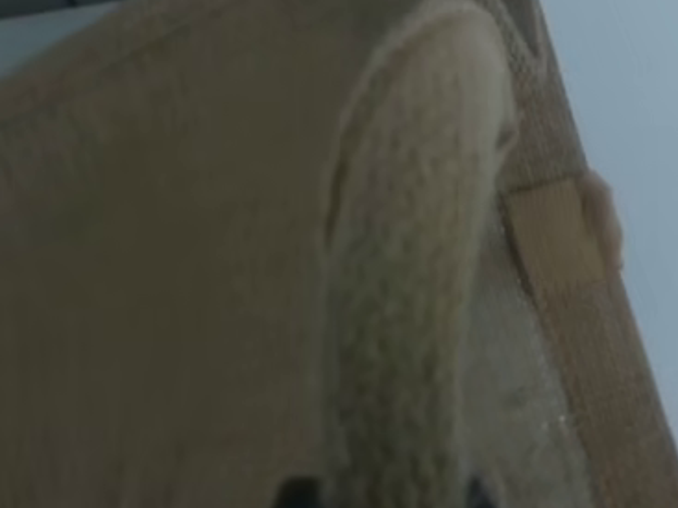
The distance separating the bag seen at (121, 316) and point (619, 486) is roughly 21 cm.
Measured from the camera, point (619, 486) is 42 cm away.
The camera sees the bag seen at (121, 316) at a depth of 45 cm.
